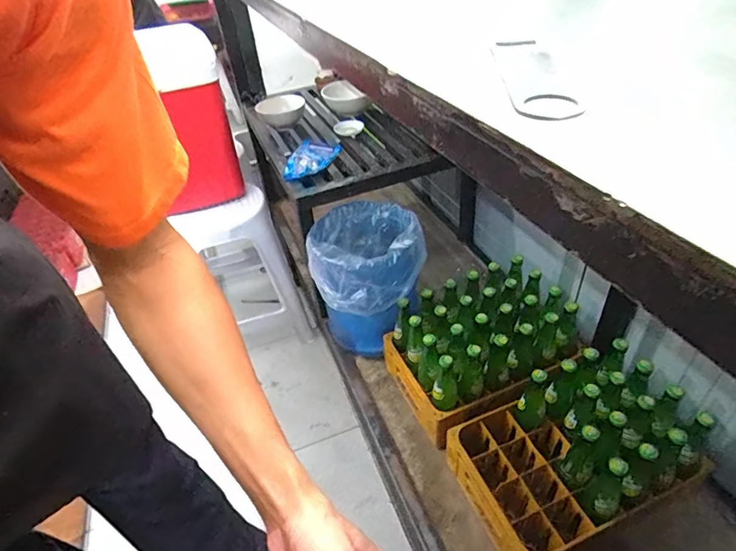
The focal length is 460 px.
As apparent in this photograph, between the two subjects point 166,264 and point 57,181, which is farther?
point 166,264

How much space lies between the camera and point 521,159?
220 millimetres

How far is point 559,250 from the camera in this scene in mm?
1090

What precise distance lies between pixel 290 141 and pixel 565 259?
0.817 meters

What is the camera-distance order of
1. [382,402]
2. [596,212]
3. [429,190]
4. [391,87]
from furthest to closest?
[429,190]
[382,402]
[391,87]
[596,212]

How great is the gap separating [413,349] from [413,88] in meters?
0.753

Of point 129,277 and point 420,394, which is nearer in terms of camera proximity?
point 129,277

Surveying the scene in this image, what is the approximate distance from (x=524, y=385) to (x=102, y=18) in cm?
89.2

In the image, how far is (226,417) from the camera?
355 millimetres

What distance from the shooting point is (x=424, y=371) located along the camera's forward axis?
38.91 inches

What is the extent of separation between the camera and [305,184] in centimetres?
112.5

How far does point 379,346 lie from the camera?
43.72 inches

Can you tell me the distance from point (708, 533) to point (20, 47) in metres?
1.186

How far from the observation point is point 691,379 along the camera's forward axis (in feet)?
2.788

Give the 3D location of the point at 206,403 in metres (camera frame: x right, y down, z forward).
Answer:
(-0.126, 0.100, 0.357)

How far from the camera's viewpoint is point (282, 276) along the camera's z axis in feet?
4.241

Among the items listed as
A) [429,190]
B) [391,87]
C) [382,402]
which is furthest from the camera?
[429,190]

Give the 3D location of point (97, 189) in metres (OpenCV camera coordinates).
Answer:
(-0.165, -0.053, 0.280)

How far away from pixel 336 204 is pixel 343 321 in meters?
0.294

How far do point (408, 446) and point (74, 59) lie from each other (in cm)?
93.1

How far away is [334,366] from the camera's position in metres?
1.332

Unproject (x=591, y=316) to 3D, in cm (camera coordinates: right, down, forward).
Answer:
(52.7, 9.7, 108.2)

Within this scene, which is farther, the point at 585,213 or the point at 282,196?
the point at 282,196
